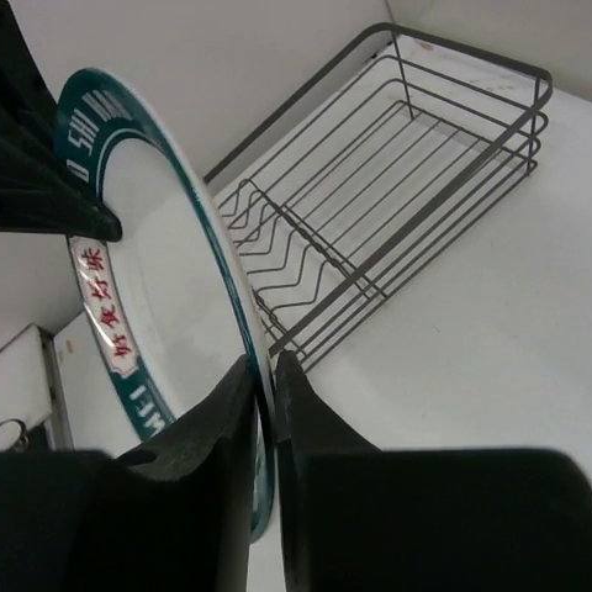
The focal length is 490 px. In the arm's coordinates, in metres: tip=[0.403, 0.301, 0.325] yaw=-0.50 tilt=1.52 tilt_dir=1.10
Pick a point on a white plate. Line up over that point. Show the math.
White plate: pixel (169, 307)
Spot straight below the gripper: (454, 535)
Offset right in the picture ≈ -0.075 m
Offset up in the picture ≈ 0.066 m
Picture right, in the arm's axes = (cos(yaw), sin(yaw)) = (cos(-0.50), sin(-0.50)) = (0.878, -0.479)
Picture up, in the arm's axes = (-sin(yaw), cos(yaw)) = (0.479, 0.878)
Move = offset right * picture right + offset up * picture up = -0.075 * (0.878, -0.479) + 0.066 * (0.479, 0.878) = (-0.034, 0.094) m
New position = tip + move = (0.403, 0.301) + (-0.034, 0.094) = (0.369, 0.395) m
Distance to move = sqrt((-0.034)^2 + 0.094^2) = 0.100 m
Lined up to begin with (within 0.02 m)? 0.100 >= 0.02, so no
